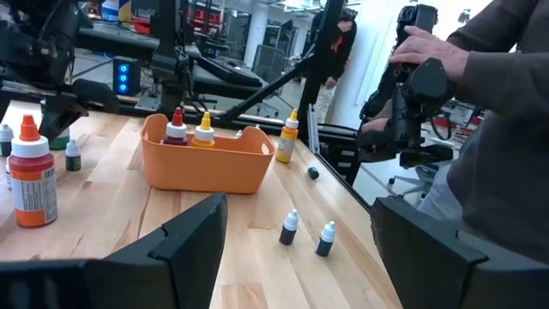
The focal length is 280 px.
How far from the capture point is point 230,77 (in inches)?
34.88

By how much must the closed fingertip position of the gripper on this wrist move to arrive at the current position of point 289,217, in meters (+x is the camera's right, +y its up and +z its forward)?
(0.007, -0.064, 0.272)

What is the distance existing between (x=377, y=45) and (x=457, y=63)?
3153 mm

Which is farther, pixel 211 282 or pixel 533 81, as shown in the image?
pixel 533 81

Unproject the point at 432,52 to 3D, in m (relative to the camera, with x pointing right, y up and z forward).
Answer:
(0.209, 0.140, 0.370)

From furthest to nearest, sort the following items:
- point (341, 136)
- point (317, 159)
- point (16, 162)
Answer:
point (341, 136)
point (317, 159)
point (16, 162)

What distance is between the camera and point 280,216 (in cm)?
45.0

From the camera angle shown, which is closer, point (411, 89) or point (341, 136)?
point (411, 89)

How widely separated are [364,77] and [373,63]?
188 millimetres

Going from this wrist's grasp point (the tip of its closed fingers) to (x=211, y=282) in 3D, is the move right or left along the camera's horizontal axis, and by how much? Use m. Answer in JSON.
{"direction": "left", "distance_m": 0.030}

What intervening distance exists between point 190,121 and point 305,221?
459mm

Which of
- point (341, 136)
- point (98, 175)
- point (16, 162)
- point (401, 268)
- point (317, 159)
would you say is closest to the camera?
point (401, 268)

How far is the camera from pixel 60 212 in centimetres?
34.5

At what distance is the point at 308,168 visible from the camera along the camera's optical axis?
24.45 inches

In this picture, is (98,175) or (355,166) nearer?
(98,175)

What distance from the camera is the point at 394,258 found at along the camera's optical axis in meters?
0.089

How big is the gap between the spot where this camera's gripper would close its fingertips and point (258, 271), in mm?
261

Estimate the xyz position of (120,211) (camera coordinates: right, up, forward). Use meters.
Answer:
(-0.210, -0.073, 0.371)

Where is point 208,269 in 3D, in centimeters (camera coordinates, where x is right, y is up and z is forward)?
(-2.0, -3.4, 8.3)

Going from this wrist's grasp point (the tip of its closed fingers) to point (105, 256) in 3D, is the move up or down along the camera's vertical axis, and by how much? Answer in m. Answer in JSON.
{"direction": "down", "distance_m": 0.091}

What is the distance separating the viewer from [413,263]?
8.0cm

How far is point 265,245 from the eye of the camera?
380 mm

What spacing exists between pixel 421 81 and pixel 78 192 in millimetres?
481

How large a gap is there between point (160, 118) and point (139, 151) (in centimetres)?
9.6

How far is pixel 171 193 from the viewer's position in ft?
1.427

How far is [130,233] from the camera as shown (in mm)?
344
